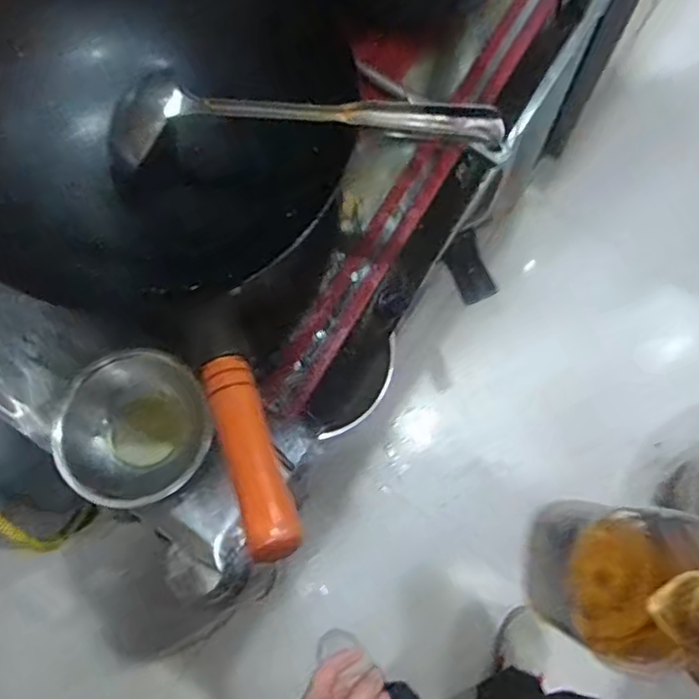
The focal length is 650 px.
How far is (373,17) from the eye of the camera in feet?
2.410

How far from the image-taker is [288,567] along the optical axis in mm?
1410

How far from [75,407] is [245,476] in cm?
32.4

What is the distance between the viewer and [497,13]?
0.742 metres

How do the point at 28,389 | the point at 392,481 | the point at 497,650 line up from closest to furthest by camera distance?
the point at 28,389 < the point at 497,650 < the point at 392,481

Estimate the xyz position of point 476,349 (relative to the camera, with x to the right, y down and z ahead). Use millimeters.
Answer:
(301, -1, 1533)

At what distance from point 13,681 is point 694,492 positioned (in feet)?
4.882

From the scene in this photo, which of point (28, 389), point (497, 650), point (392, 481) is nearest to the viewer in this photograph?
point (28, 389)

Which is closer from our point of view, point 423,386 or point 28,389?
point 28,389

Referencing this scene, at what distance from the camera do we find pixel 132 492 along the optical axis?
0.655 m

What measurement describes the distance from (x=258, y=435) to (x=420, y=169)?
0.376 m

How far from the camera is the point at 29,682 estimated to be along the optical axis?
146.2 centimetres

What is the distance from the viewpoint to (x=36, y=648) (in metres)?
1.498

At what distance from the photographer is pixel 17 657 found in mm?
1474

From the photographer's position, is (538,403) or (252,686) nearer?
(252,686)

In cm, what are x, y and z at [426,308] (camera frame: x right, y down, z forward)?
(18.4, -9.9, 153.8)

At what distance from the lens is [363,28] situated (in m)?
0.744

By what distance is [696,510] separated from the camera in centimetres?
118.5

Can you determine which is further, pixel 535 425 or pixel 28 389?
pixel 535 425

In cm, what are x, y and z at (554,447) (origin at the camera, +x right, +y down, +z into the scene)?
(47.3, 22.7, 149.0)

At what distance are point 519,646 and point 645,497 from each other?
1.439 feet

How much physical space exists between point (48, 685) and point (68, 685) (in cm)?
4.3

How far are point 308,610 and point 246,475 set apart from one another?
43.26 inches
